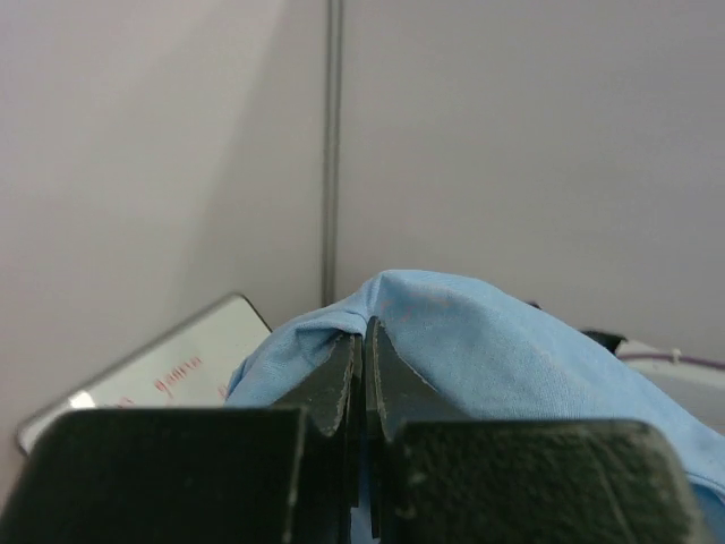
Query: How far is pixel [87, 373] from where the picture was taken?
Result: About 64 cm
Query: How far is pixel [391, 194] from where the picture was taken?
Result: About 93 cm
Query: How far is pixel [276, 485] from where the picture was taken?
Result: About 3 cm
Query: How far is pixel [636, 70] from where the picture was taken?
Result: About 62 cm
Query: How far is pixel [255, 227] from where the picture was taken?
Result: About 85 cm
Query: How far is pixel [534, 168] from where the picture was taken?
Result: About 76 cm
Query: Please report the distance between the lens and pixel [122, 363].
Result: About 68 cm
